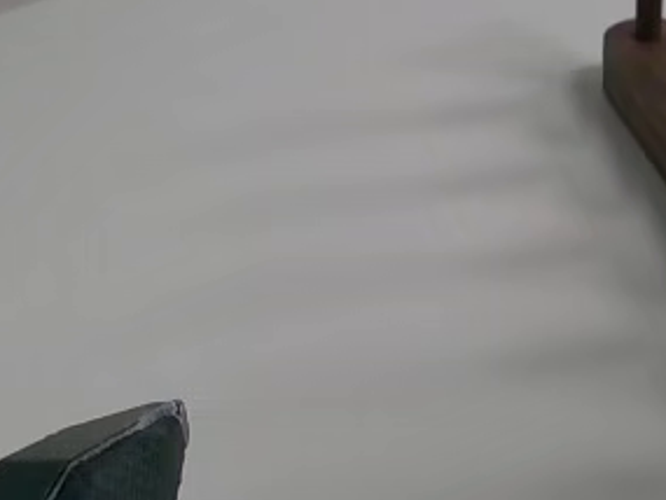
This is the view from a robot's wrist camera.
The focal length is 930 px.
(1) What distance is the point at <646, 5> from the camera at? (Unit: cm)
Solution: 25.5 cm
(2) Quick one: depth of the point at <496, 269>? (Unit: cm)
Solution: 21.4 cm
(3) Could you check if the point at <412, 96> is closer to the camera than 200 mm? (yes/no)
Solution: no
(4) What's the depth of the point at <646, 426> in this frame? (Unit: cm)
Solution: 16.9 cm
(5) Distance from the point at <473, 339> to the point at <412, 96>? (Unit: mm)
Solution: 114 mm
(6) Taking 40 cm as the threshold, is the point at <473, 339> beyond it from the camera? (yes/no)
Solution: no
